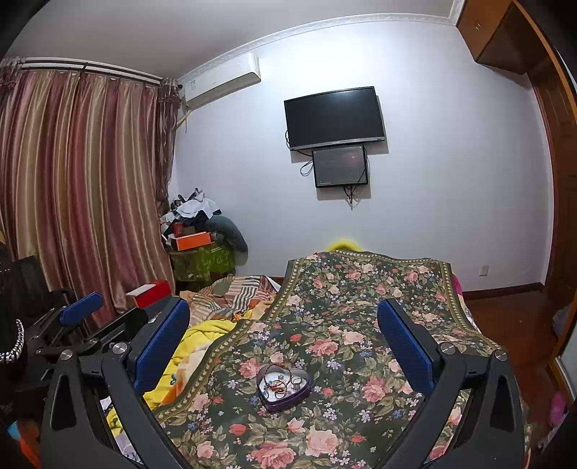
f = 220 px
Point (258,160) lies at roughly 1.82 metres from the camera.
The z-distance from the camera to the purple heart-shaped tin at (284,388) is 0.34 metres.
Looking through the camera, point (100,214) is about 1.36 metres away.
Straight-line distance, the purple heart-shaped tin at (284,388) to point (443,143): 1.77 metres.
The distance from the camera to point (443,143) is 1.21 metres.
